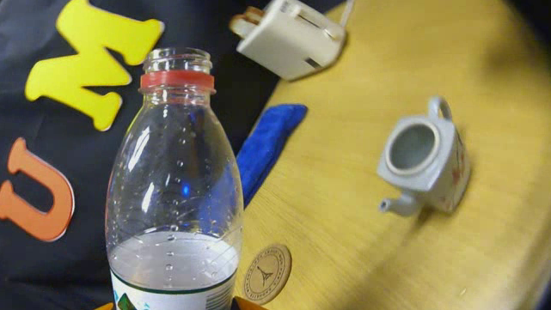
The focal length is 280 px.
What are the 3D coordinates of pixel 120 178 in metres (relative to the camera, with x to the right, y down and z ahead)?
(-0.055, 0.009, 0.086)

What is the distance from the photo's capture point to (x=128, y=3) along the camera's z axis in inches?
19.70

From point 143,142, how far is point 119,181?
0.019 metres

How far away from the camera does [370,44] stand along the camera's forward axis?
0.427 metres

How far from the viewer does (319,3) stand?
0.646m

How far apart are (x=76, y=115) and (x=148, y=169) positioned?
0.621m

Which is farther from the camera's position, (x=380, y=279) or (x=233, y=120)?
(x=233, y=120)

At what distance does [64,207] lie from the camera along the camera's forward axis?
1.755 feet

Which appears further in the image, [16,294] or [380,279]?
[16,294]

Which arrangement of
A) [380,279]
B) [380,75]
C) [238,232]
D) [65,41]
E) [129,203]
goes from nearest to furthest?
1. [129,203]
2. [238,232]
3. [380,279]
4. [380,75]
5. [65,41]

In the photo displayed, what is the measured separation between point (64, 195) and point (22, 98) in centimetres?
33.3

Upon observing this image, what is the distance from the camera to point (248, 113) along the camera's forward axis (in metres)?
0.650

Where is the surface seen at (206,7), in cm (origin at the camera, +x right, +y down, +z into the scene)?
(-12.4, -40.7, 55.4)

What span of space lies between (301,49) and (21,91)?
68.7 cm

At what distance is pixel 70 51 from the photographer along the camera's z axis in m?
0.484

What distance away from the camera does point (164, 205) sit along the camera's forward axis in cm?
8.3

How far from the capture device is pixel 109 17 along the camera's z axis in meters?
0.497
